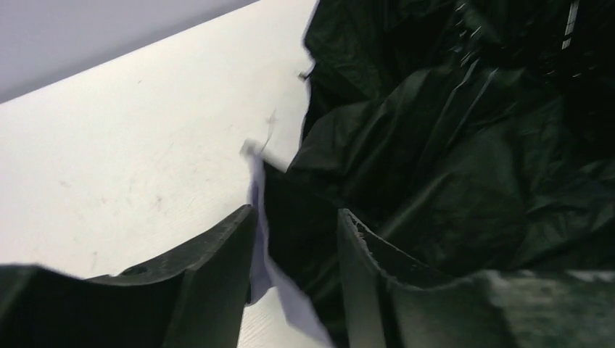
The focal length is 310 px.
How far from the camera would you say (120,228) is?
0.40 metres

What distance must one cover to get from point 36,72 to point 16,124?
8.6 cm

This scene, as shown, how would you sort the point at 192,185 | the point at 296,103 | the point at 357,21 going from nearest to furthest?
1. the point at 357,21
2. the point at 192,185
3. the point at 296,103

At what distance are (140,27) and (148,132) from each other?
201mm

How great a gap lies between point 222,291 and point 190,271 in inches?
1.01

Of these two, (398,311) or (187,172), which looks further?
(187,172)

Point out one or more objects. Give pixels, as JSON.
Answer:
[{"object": "lavender hem", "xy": [258, 188]}]

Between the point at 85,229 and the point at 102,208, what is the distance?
0.105 ft

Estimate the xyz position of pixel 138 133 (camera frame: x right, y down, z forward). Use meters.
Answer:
(-0.248, -0.066, 0.464)

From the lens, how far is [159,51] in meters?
0.54

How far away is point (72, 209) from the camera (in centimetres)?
40.9

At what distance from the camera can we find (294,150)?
45.8cm

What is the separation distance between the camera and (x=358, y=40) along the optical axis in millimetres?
278

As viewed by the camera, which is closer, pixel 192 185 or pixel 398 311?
pixel 398 311

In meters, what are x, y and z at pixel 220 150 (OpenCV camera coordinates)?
(-0.124, -0.040, 0.455)

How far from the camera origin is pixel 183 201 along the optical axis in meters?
0.42

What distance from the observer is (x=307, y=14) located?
0.59 meters

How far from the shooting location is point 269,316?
358 mm
